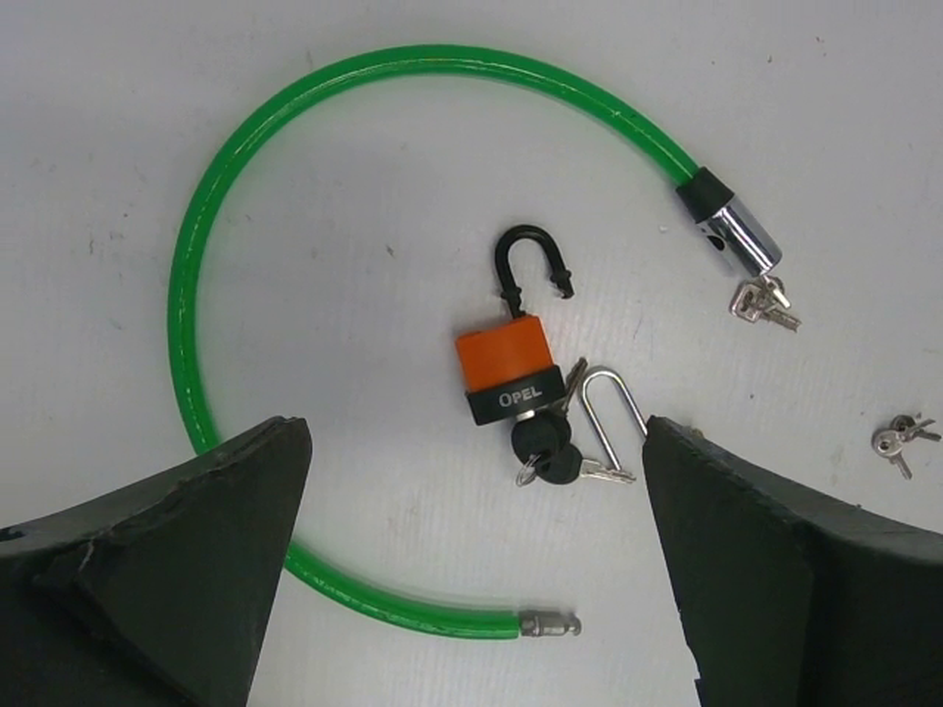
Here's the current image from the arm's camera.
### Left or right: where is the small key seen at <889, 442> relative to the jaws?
right

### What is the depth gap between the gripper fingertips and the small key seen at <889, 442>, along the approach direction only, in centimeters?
roughly 8.8 centimeters

